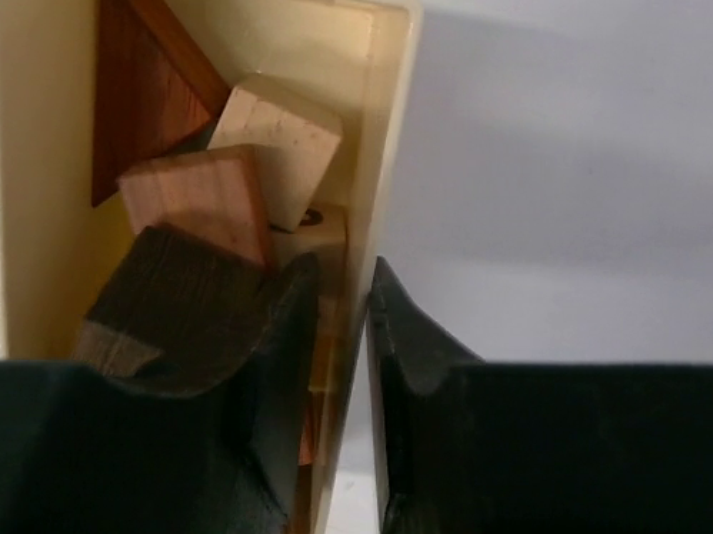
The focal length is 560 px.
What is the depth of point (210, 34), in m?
0.159
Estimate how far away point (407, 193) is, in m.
0.184
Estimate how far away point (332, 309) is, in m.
0.148
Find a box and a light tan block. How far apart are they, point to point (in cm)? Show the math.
Box: pixel (340, 43), depth: about 16.2 cm
Light tan block: pixel (296, 134), depth: about 13.9 cm
Offset in the image plane: about 3.1 cm
Depth offset = 16.2 - 13.9 = 2.3 cm
Distance = sqrt(offset in the image plane^2 + depth offset^2) = sqrt(3.1^2 + 2.3^2) = 3.9 cm
